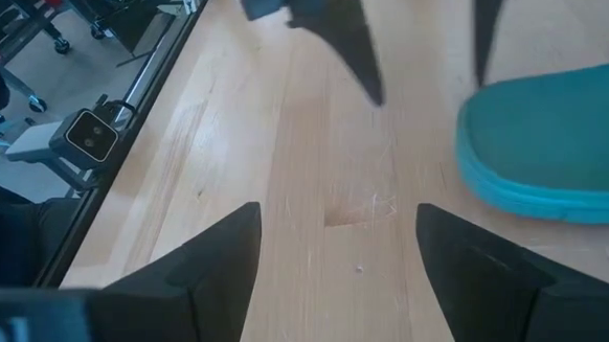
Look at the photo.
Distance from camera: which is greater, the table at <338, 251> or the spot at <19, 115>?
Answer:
The spot at <19, 115> is deeper.
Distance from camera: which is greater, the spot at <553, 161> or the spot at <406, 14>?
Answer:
The spot at <406, 14> is deeper.
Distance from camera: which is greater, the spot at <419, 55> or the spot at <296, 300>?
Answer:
The spot at <419, 55> is deeper.
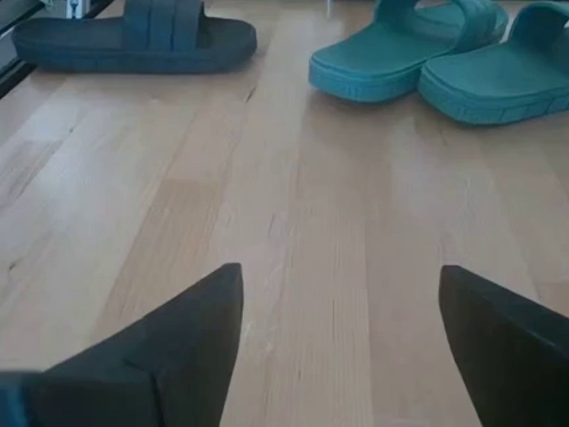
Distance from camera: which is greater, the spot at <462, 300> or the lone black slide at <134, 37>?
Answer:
The lone black slide at <134, 37> is deeper.
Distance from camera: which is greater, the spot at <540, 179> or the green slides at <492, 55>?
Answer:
The green slides at <492, 55> is deeper.
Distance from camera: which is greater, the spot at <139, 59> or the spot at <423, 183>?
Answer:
The spot at <139, 59> is deeper.
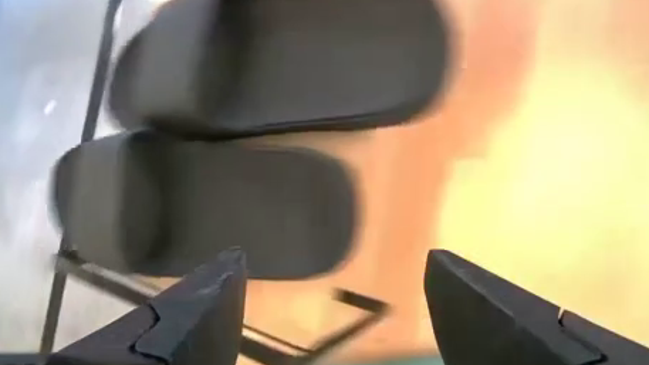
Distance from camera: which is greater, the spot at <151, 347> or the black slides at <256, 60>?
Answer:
The black slides at <256, 60> is deeper.
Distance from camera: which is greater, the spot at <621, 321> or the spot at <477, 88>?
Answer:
The spot at <477, 88> is deeper.
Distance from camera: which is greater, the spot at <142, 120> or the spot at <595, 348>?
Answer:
The spot at <142, 120> is deeper.
